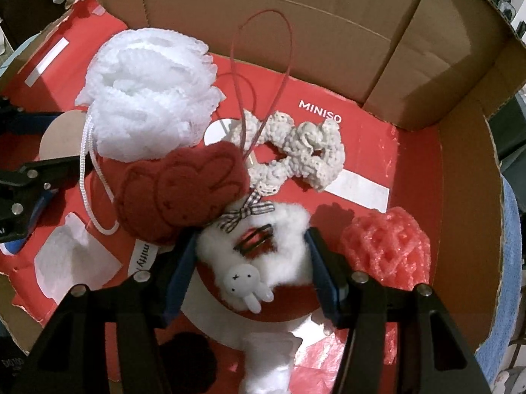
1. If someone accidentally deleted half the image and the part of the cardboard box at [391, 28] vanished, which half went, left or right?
Right
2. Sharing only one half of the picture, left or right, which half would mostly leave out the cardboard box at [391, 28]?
Left
